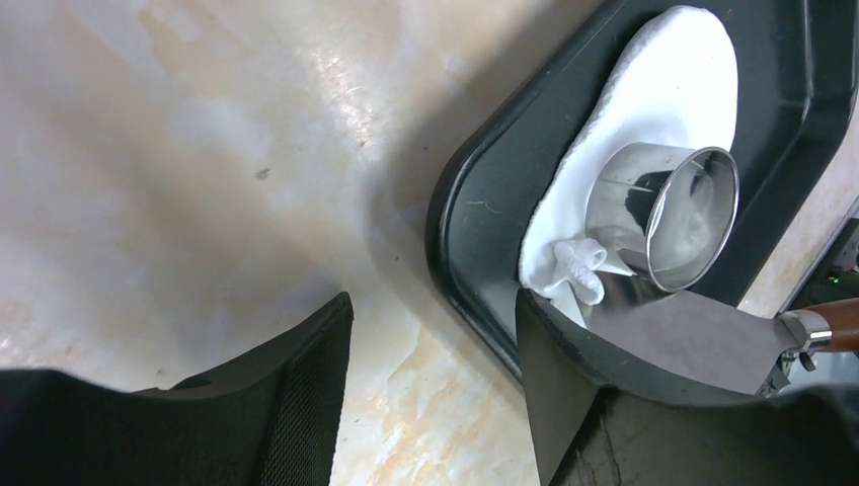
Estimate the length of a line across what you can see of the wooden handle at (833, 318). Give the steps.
Actual size ~ 2.4 cm
Opposite edges: (832, 301), (835, 351)
Apparent size = sqrt((835 - 832)**2 + (351 - 301)**2) = 50 px
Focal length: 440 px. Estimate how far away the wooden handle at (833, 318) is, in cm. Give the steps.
Depth = focal length * actual size / apparent size = 440 * 2.4 / 50 = 21.1 cm
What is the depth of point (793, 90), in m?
0.32
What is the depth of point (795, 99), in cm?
32.3
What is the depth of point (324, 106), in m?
0.13
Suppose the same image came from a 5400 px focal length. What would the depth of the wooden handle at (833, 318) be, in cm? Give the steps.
Depth = focal length * actual size / apparent size = 5400 * 2.4 / 50 = 259.2 cm
